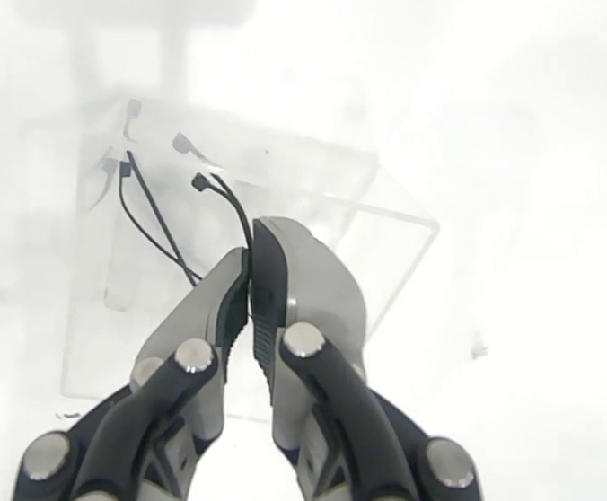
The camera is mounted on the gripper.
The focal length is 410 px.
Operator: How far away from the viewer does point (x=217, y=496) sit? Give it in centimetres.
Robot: Approx. 25.2 centimetres
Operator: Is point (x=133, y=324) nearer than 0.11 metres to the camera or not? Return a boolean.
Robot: False
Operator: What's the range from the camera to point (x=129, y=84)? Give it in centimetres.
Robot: Approx. 11.5 centimetres
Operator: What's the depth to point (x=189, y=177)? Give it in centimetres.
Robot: Approx. 13.5 centimetres
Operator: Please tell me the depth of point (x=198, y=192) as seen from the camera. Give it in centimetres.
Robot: Approx. 13.8 centimetres
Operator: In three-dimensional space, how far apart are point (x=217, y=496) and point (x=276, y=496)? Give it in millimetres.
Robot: Approx. 38 millimetres
